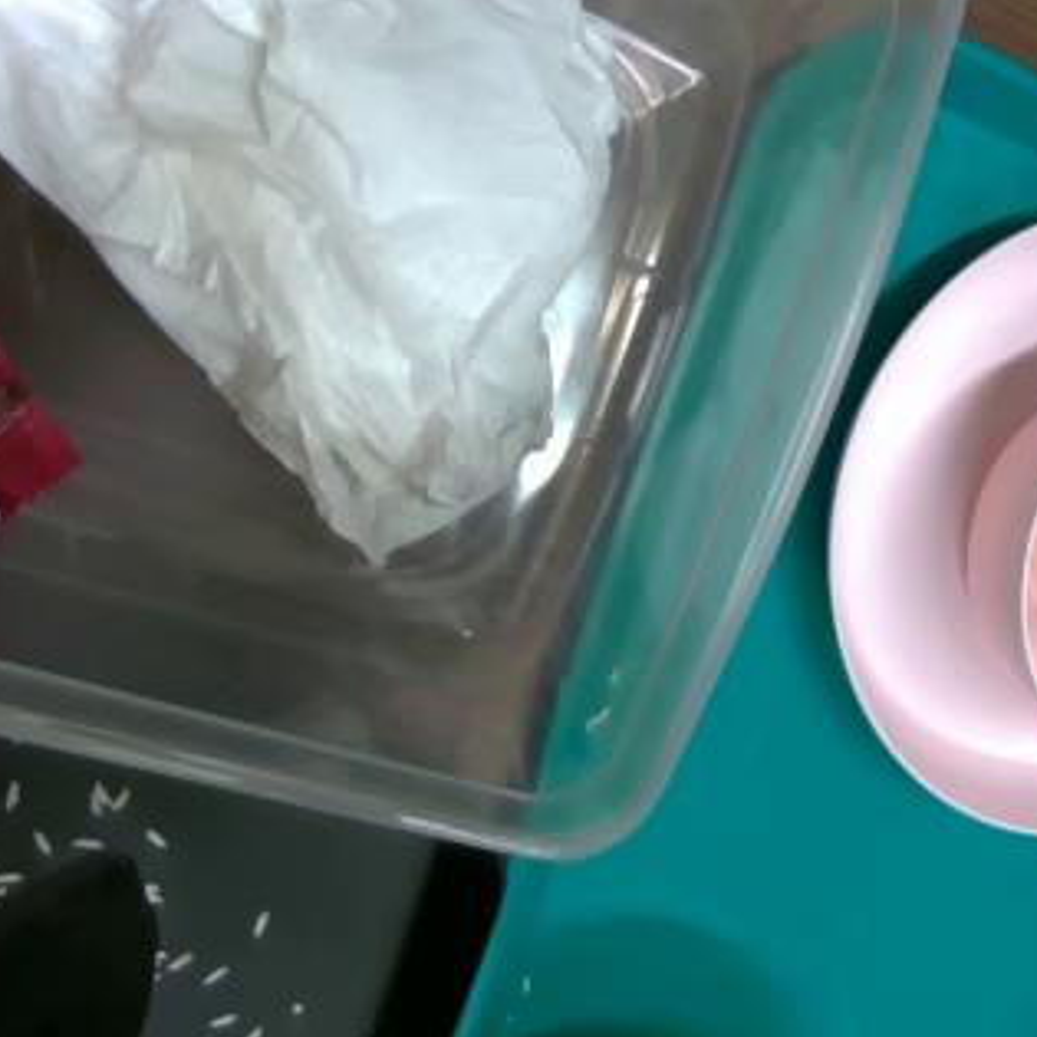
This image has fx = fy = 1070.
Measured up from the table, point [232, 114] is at 1.5 inches.
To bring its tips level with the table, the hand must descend 7.7 inches.
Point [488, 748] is 0.0 inches above the table.
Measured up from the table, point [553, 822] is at 3.9 inches.
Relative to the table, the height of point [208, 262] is 1.6 inches.
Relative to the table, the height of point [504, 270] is 0.8 inches.
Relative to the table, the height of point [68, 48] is 1.7 inches.
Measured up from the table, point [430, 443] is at 1.4 inches.
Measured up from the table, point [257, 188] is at 1.6 inches.
